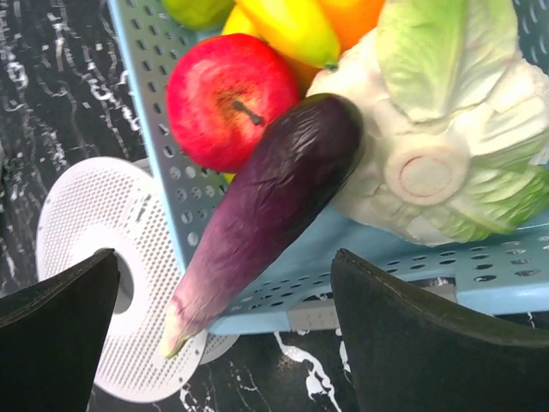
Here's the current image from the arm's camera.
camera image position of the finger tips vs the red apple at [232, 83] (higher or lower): lower
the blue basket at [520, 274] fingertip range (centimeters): 12.6
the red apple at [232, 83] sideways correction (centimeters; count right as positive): 0.5
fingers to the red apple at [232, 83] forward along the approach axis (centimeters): 8.8
